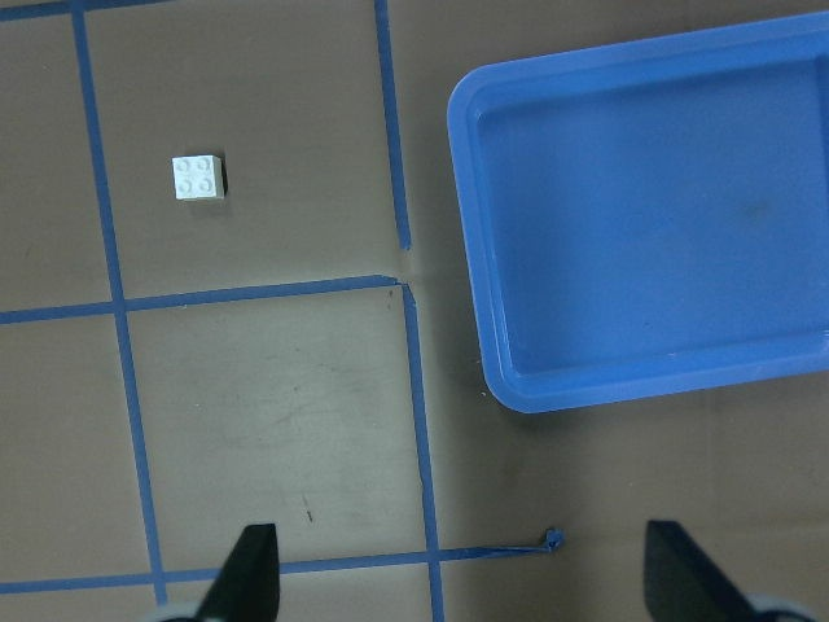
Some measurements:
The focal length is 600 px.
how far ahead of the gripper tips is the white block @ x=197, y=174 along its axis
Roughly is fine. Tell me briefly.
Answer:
Looks like 0.33 meters.
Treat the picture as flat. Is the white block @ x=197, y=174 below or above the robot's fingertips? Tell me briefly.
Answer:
In the picture, the white block @ x=197, y=174 is above the robot's fingertips.
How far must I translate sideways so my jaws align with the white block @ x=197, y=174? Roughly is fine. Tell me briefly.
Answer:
0.19 meters left to line up with the white block @ x=197, y=174.
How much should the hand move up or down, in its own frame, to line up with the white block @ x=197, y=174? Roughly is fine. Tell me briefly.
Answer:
Roughly 0.13 meters up.
